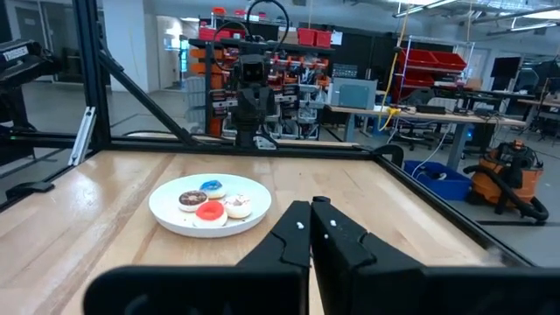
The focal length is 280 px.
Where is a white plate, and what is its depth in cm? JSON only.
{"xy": [176, 220], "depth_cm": 42.4}
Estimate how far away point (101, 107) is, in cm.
69.4
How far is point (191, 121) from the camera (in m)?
3.21
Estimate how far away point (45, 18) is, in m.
4.18
